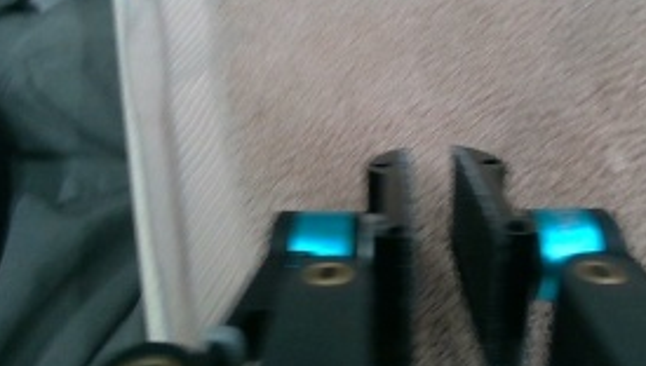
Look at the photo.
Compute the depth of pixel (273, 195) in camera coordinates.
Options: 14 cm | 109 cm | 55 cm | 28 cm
14 cm
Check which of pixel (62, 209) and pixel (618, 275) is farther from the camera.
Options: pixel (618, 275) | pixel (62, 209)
pixel (62, 209)
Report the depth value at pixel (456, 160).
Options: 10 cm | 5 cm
10 cm
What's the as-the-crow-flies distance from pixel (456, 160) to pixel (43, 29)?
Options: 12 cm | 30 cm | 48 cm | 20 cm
30 cm
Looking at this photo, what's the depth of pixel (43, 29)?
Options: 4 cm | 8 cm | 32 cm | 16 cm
32 cm
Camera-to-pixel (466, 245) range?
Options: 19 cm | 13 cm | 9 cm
9 cm
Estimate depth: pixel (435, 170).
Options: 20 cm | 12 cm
12 cm
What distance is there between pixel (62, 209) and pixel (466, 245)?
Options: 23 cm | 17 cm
23 cm
